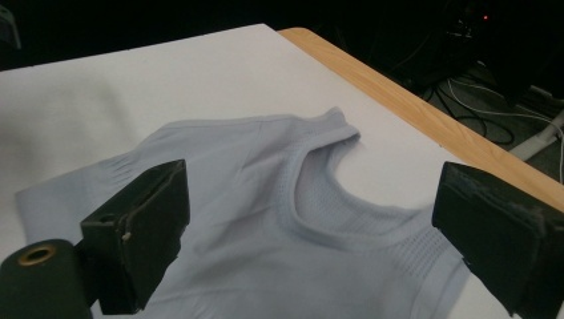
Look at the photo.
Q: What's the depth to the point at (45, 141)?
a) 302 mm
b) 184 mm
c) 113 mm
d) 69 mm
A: a) 302 mm
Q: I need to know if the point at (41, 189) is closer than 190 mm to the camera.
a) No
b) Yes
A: a) No
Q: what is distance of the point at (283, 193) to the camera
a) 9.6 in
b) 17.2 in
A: a) 9.6 in
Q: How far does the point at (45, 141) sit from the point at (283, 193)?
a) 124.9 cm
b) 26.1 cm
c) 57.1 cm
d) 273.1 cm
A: b) 26.1 cm
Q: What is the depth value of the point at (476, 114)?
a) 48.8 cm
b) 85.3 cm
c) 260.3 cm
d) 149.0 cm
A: d) 149.0 cm
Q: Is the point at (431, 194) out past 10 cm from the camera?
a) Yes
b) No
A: a) Yes
